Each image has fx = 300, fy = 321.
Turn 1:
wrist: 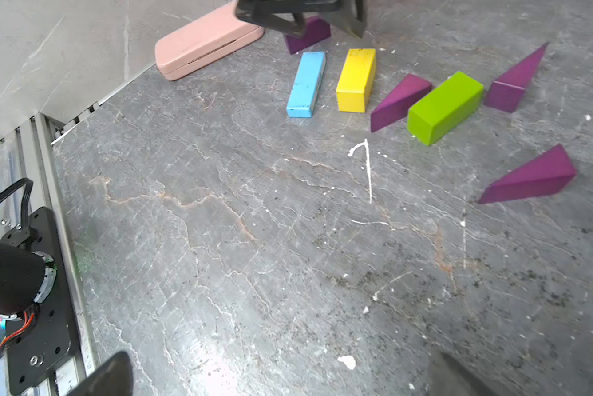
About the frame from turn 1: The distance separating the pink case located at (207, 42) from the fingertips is 16.7 in.
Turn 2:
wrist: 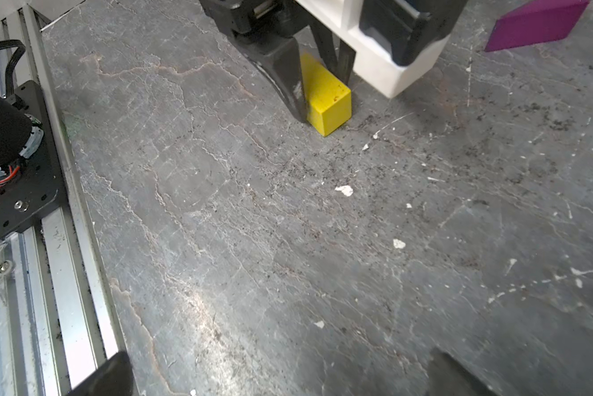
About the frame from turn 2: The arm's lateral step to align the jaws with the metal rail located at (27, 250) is 9.2 in left.
